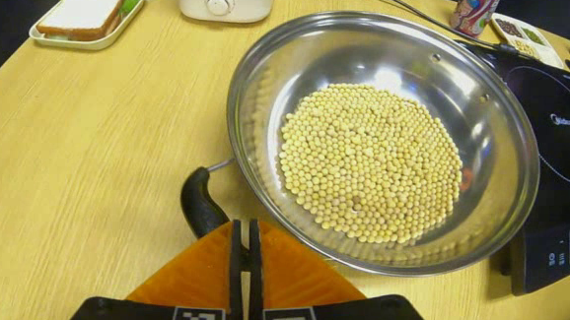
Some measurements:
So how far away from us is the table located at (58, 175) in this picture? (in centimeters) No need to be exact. It's 22 centimeters away.
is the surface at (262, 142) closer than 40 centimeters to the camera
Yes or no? Yes
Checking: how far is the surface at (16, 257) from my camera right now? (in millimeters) Around 178 millimeters.
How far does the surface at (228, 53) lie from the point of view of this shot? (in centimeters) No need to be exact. Its depth is about 33 centimeters.
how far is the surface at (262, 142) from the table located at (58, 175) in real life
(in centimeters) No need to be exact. Roughly 18 centimeters.
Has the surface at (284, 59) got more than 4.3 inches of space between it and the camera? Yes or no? Yes
